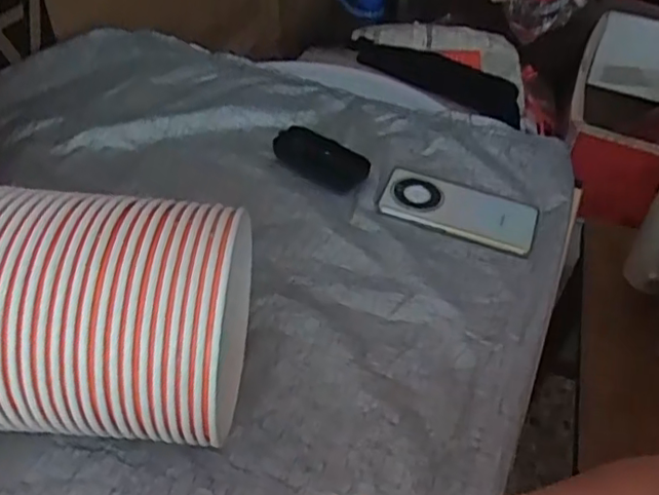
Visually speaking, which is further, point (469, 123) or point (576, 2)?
point (576, 2)

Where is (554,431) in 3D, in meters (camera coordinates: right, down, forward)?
(0.460, 0.376, 1.270)

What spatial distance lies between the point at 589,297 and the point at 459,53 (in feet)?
1.858

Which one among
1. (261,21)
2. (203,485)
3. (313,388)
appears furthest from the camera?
(261,21)

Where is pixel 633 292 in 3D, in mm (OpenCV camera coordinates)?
(411, 60, 840)

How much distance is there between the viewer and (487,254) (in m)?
0.622

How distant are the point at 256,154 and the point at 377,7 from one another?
741 mm

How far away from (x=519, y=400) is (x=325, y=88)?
0.456 metres

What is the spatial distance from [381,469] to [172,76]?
549 millimetres

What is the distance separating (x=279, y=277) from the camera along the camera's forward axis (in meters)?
0.574

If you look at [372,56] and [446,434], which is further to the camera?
[372,56]

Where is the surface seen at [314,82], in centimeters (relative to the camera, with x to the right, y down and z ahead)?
(-1.9, -20.8, 78.4)

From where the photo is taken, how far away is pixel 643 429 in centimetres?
72.9

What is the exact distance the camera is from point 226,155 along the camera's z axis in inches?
27.33

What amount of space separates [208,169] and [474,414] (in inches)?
14.47

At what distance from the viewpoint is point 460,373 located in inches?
20.62

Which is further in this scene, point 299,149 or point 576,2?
point 576,2

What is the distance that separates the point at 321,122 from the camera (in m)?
0.723

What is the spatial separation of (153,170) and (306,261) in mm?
194

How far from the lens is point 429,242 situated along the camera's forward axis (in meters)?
0.621

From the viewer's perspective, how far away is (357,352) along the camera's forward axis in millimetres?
525

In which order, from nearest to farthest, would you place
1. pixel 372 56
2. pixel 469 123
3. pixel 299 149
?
1. pixel 299 149
2. pixel 469 123
3. pixel 372 56

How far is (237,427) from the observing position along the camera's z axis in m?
0.473
